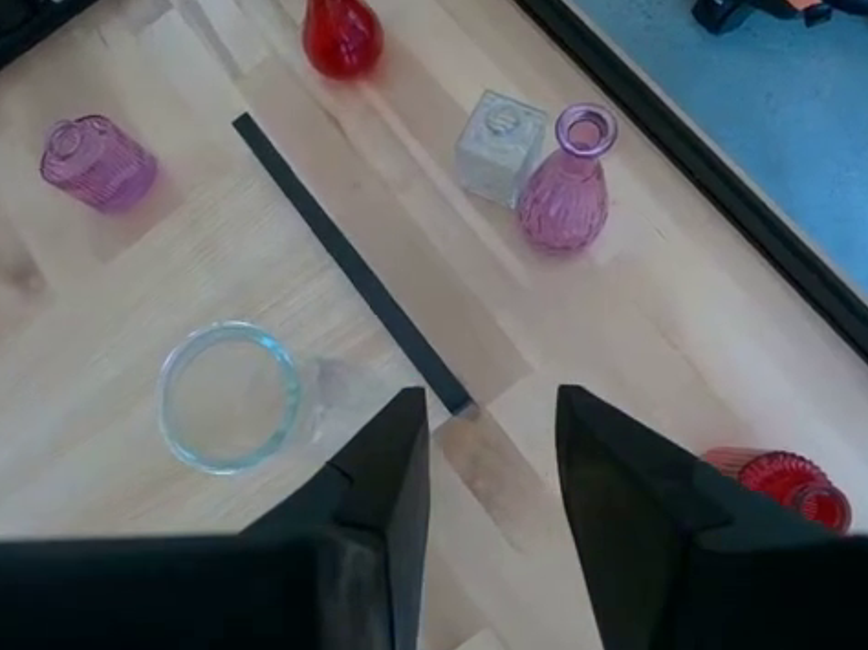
**If someone meant to list the red vase at column 341, row 26 and the pink bottle vase at column 564, row 193 from left to right but mistakenly went right to left, which would they name first, the red vase at column 341, row 26 or the pink bottle vase at column 564, row 193?
[A] the pink bottle vase
[B] the red vase**
A

**Scanning upward from the bottom edge of the image, which of the pink bottle vase at column 564, row 193 or the red vase at column 341, row 26 do you hit first?
[A] the pink bottle vase
[B] the red vase**
A

**From the camera's view, which side of the red vase at column 341, row 26 should I push, left or right, to slide it toward the pink bottle vase at column 564, row 193?
[A] right
[B] left**
B

